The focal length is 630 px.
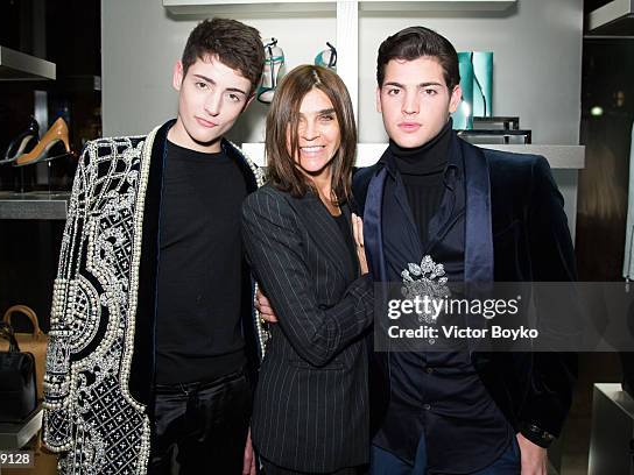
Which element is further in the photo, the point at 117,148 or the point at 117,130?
the point at 117,130

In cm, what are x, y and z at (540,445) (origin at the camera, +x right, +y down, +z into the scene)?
(52, 48, 146)

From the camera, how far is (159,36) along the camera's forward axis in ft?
8.01

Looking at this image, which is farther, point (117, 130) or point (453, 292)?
point (117, 130)

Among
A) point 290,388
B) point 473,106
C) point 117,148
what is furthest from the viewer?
point 473,106

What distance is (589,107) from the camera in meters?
2.46

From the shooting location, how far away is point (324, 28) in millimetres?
2416

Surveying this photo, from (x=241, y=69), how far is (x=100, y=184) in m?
0.47

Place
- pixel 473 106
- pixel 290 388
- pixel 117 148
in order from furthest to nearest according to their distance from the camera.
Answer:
pixel 473 106 > pixel 117 148 > pixel 290 388

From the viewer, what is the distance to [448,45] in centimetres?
151

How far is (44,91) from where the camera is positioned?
250cm

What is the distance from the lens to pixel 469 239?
146 centimetres

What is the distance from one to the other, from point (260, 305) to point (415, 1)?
3.97 feet

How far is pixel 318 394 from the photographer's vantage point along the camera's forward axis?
54.3 inches

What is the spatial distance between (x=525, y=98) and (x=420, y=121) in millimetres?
1099

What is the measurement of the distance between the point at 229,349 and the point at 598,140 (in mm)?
1740

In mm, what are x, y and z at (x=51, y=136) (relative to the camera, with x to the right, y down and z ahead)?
(-966, -367, 2284)

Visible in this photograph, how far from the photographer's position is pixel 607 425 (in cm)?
235

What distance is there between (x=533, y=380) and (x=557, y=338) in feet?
0.43

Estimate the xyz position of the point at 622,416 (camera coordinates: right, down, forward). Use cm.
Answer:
(109, 64, 225)

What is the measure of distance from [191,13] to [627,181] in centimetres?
183

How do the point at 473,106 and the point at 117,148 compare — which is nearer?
the point at 117,148

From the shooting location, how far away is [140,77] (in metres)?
2.46
